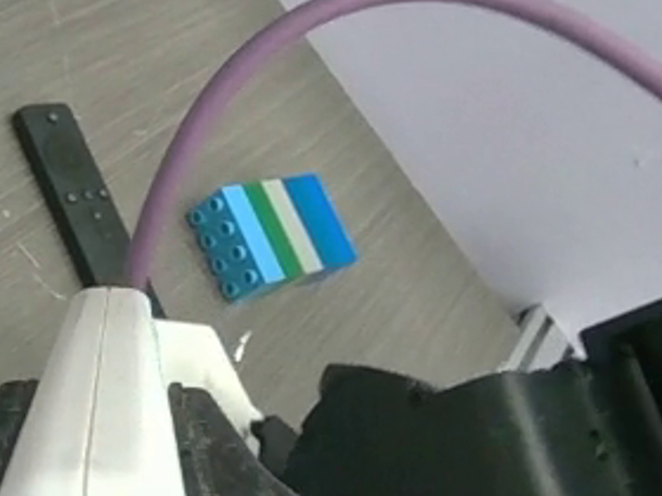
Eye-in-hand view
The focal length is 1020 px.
Could you estimate how far the surface at column 284, row 157 is from the camera? (in centimetres) 73.1 cm
What depth would a depth sensor at the camera report for the surface at column 580, row 190? (in centimetres) 82.5 cm
Kindly provide the distance between the surface at column 370, row 62 and the surface at column 481, row 100. (in centimetres) 9.0 cm
Tell me the distance from the camera to the surface at column 336, row 405. (in centimetres) 26.4 cm
Tell me the distance from the viewpoint to the surface at column 370, row 62. (in centimetres) 83.6 cm
What is the depth value of the surface at column 481, row 100? (in centimetres) 82.1 cm
